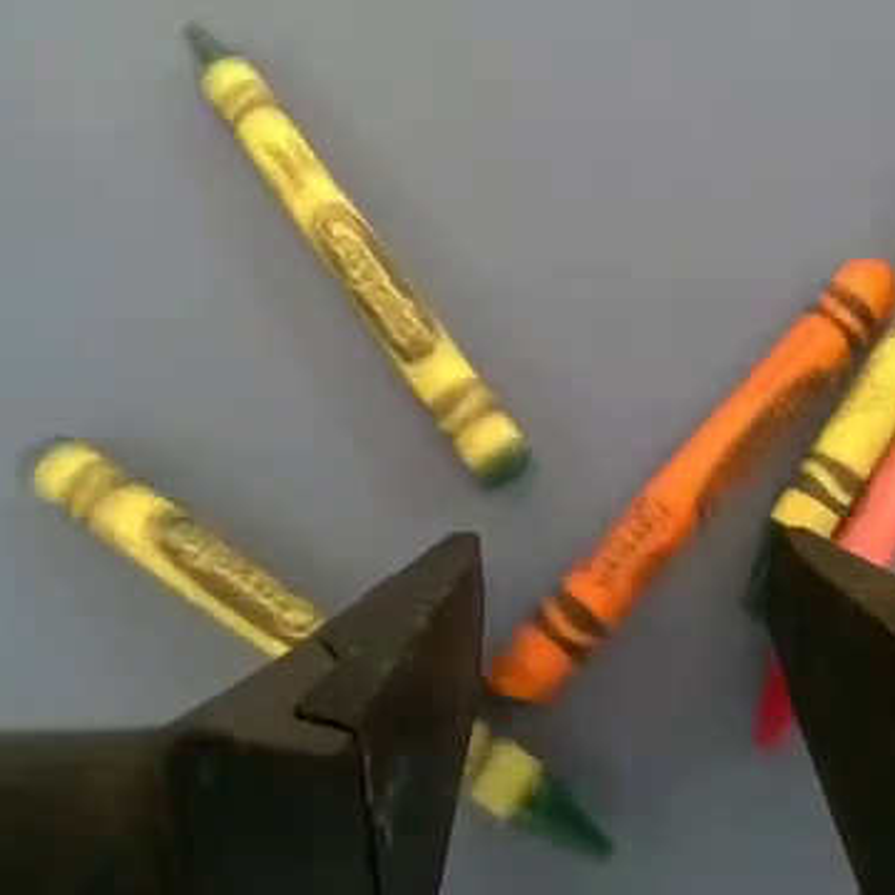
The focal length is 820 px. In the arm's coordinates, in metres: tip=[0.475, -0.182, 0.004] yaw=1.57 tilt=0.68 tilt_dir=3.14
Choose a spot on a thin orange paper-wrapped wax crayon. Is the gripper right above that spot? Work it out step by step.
Thin orange paper-wrapped wax crayon: at (702, 478)
Spot straight below the gripper: (630, 583)
Gap right in the picture ≈ 0.010 m
Gap up in the picture ≈ 0.015 m
Picture right, in the arm's axes = (cos(yaw), sin(yaw)) = (cos(1.57), sin(1.57)) = (0.001, 1.000)
Picture up, in the arm's axes = (-sin(yaw), cos(yaw)) = (-1.000, 0.001)
Move = gap right × picture right + gap up × picture up = 0.010 × (0.001, 1.000) + 0.015 × (-1.000, 0.001) = (-0.015, 0.010) m
New position = tip + move = (0.475, -0.182) + (-0.015, 0.010) = (0.460, -0.172) m
Length of the move = √((-0.015)² + 0.010²) = 0.018 m
Lined up (within 0.02 m)? 0.018 < 0.02, so yes
